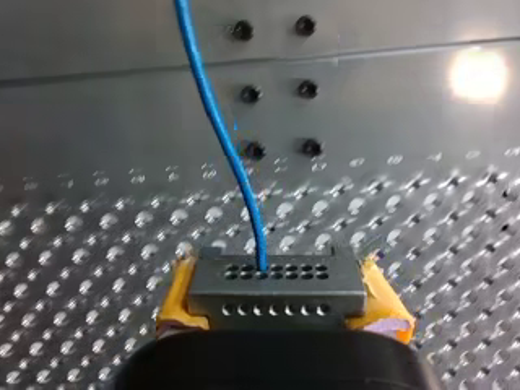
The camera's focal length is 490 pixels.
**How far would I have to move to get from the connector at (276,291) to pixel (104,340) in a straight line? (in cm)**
Roughly 21.4 cm.

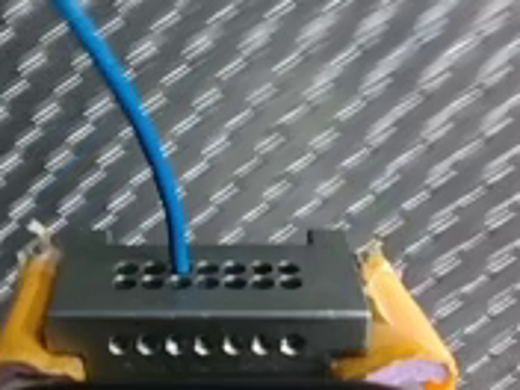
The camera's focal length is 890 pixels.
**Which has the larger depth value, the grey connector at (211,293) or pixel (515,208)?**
Pixel (515,208).

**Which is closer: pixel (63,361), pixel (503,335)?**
Pixel (63,361).

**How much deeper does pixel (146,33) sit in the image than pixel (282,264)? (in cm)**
Roughly 17.4 cm.

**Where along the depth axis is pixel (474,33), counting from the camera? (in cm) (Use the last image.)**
Roughly 30.7 cm.

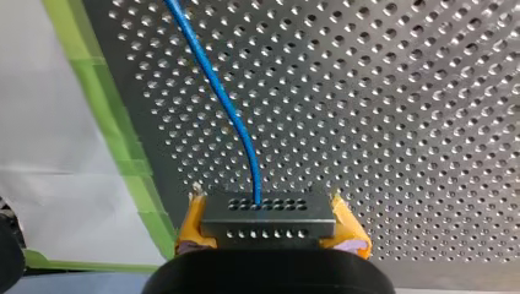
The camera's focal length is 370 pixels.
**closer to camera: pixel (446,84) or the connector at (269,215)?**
The connector at (269,215).

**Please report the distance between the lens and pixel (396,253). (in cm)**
Roughly 45.8 cm.

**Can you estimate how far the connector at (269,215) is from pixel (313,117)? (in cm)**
Roughly 24.3 cm.

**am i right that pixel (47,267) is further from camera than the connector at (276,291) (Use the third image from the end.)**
Yes.

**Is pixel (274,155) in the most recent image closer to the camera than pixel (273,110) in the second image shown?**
No.

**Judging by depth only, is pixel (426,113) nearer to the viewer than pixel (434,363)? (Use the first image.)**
Yes.

